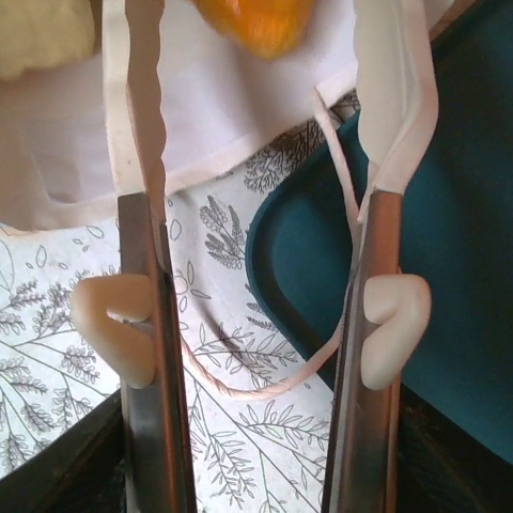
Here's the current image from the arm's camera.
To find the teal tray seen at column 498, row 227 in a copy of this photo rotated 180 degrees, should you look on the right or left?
left
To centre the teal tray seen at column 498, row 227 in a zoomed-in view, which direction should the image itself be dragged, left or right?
left
